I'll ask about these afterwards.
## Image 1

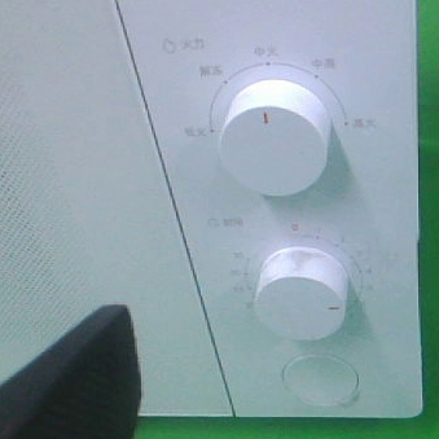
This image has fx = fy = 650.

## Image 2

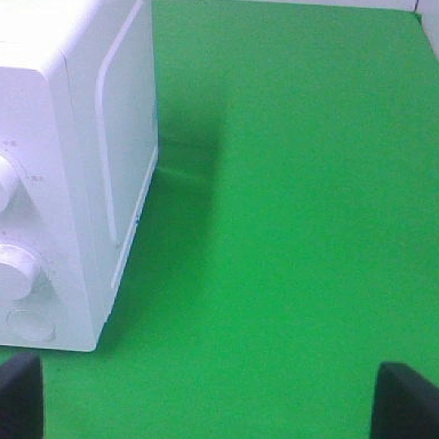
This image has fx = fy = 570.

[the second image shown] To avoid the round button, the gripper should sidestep right.
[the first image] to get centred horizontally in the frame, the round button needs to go left.
